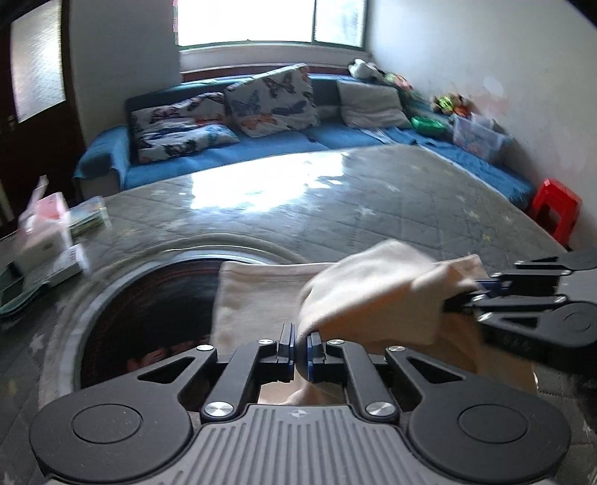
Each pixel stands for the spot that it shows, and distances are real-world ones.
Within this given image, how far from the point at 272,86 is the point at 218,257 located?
1756 millimetres

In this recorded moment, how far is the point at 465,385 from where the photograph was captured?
0.063m

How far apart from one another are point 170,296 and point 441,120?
234.4 centimetres

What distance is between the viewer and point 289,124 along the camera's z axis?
1.695 m

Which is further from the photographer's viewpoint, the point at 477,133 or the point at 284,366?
the point at 477,133

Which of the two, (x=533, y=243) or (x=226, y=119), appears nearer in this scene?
(x=533, y=243)

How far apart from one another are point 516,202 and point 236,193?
1.601 metres

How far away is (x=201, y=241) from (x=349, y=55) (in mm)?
3074

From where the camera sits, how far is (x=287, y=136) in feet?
5.288

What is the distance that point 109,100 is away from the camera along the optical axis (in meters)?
1.281

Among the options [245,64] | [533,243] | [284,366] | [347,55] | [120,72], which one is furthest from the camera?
[347,55]

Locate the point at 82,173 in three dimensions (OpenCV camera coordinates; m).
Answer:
(-0.949, -0.390, 0.878)

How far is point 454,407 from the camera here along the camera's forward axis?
0.055m

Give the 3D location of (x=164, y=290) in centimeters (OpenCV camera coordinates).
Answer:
(-13.7, 2.8, 25.5)

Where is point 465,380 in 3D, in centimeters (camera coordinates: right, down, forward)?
(4.9, 3.5, 6.6)

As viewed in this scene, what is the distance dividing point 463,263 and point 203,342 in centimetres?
27.7

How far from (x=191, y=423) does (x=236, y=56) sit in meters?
2.706

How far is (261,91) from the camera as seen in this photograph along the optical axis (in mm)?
1576

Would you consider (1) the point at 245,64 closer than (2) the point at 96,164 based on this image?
No

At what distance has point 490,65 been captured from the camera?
4.327ft

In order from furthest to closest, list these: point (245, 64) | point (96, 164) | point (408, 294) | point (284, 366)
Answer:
1. point (245, 64)
2. point (96, 164)
3. point (408, 294)
4. point (284, 366)

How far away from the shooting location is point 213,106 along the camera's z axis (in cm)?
150.9

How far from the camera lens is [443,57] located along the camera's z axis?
5.459 feet
